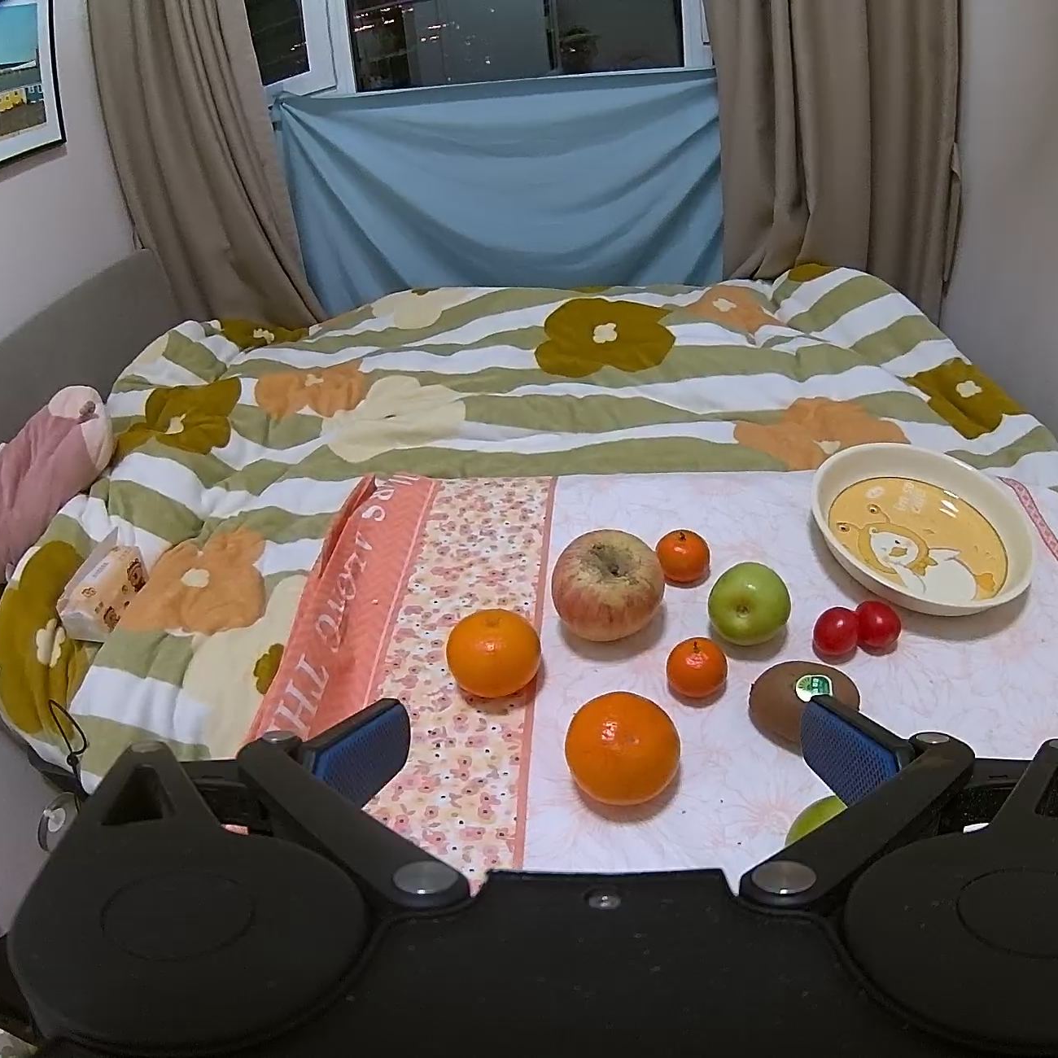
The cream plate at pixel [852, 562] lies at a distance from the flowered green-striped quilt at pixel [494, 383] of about 79 centimetres.
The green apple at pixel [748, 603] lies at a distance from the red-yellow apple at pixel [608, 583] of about 9 centimetres.
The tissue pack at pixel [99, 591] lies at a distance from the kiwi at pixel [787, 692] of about 83 centimetres.
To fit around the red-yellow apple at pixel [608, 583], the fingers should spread 7 centimetres.
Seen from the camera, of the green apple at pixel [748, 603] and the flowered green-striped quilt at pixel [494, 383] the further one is the flowered green-striped quilt.
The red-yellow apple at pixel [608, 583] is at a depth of 37 centimetres.
